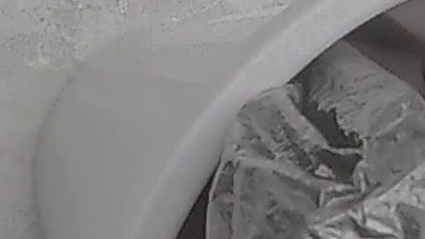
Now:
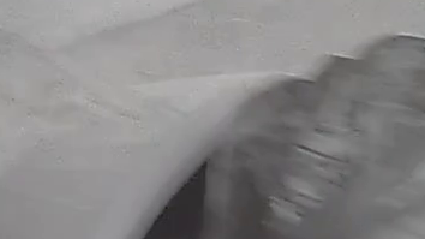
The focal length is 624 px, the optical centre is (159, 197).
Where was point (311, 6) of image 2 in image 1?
out of view
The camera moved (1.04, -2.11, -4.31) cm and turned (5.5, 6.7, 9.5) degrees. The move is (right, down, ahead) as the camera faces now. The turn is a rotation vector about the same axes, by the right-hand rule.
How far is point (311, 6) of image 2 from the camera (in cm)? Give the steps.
In image 1: out of view, so can't triangulate
Depth ≈ 48.4 cm
